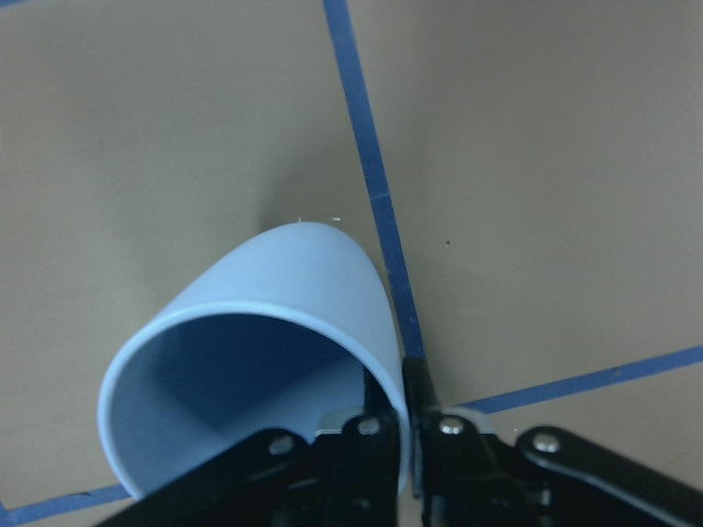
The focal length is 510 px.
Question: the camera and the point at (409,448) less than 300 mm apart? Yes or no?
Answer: yes

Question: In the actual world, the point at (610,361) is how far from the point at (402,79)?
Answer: Looks like 178 mm.

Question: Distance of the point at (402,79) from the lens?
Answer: Depth: 224 mm.

